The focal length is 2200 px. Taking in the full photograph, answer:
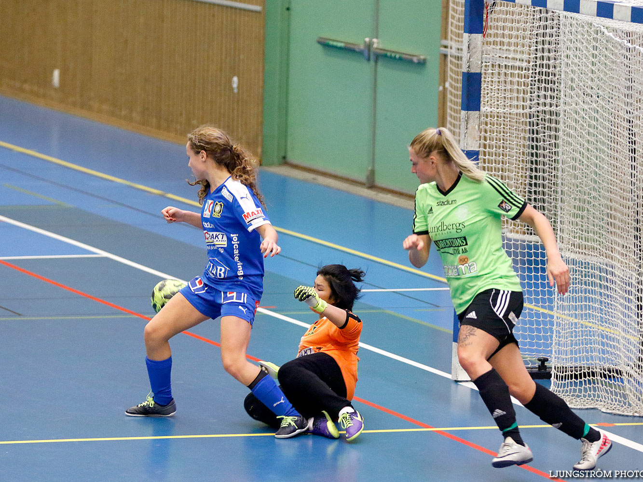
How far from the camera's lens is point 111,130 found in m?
42.4

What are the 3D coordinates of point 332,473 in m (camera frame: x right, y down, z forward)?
(0.06, 1.26, 11.88)

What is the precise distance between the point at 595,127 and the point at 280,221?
38.7ft

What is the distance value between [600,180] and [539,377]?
1486mm

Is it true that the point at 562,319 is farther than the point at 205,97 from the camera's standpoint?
No

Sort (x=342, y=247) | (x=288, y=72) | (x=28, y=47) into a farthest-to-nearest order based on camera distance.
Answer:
(x=28, y=47)
(x=288, y=72)
(x=342, y=247)

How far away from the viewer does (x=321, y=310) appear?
12.8m

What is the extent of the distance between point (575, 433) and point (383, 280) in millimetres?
10261

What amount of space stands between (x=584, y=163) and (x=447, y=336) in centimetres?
264

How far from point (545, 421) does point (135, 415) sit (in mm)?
2748

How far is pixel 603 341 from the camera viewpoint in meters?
16.7

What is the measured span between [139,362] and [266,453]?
3539 mm

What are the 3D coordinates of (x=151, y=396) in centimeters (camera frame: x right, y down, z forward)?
(-105, 96, 1355)

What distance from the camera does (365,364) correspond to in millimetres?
16311

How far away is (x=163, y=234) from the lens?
25.5 metres

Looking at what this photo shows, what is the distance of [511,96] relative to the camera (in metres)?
18.7

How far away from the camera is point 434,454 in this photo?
1266 centimetres

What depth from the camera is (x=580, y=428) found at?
1181 cm

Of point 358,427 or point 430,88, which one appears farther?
point 430,88

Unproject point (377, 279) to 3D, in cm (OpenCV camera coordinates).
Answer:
(56, 39, 2211)

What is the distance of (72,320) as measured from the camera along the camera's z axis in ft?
58.8

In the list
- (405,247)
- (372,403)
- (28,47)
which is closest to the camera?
(405,247)

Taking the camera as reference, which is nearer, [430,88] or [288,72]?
[430,88]
